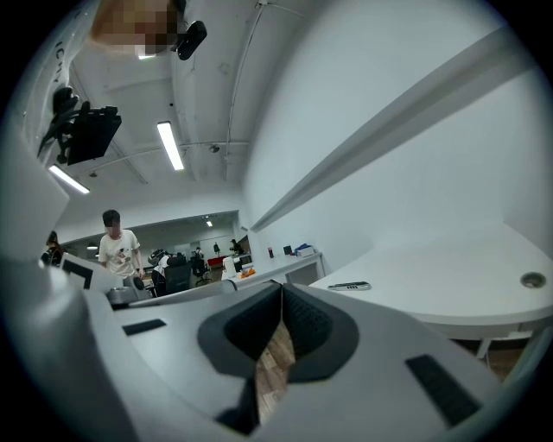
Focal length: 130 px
the point at (176, 274) vs the point at (393, 230), which is further away point at (176, 274)
Tell me the distance from the viewpoint to the point at (235, 139). Give it in metres. Just the number. 2.37
Estimate how far from the lens the point at (239, 267) is. Give it in metres. Just the number. 1.41
Checking: how far is the point at (267, 269) from the point at (176, 274) (metres)? Just the number. 1.58
